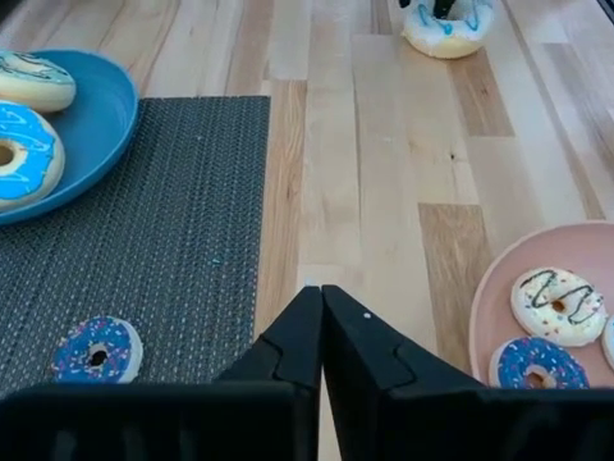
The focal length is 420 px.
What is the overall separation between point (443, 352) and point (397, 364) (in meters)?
0.214

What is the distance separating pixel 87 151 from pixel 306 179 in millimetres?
188

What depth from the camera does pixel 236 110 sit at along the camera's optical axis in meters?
0.390

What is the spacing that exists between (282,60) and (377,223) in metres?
0.227

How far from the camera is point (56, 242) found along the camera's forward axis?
30.2cm

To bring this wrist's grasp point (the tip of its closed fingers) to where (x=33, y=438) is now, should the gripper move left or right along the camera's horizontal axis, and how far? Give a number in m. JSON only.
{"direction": "left", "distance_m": 0.028}

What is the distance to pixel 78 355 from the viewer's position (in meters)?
0.236

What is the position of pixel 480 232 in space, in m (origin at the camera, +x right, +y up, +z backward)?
(0.128, -0.002, -0.314)

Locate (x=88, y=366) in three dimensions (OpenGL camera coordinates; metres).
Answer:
(-0.127, -0.080, -0.233)

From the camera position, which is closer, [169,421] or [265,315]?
[169,421]

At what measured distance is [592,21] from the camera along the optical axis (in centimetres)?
49.0

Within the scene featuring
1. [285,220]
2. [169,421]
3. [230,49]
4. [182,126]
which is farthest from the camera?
[230,49]

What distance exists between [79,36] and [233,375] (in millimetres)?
538

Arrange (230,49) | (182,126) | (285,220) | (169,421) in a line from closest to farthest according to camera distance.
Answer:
(169,421) → (285,220) → (182,126) → (230,49)

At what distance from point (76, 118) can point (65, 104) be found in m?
0.014

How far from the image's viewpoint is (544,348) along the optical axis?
239 mm

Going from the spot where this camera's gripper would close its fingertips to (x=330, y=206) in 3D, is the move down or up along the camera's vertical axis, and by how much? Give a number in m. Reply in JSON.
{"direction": "up", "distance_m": 0.039}

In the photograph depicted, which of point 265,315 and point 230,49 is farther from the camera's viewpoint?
point 230,49

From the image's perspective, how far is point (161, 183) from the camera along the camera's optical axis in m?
0.336

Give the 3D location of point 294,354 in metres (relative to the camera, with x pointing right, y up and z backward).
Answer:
(-0.002, -0.020, -0.068)

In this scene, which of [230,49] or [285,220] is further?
[230,49]

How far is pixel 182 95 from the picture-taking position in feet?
1.335

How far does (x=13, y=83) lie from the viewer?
12.35 inches

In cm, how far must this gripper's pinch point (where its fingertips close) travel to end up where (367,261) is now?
19.1

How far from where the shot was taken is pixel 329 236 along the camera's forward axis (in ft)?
1.013

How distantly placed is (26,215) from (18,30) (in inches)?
13.02

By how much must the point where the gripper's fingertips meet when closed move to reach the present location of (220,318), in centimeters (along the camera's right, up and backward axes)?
(-6.1, -3.7, -16.0)
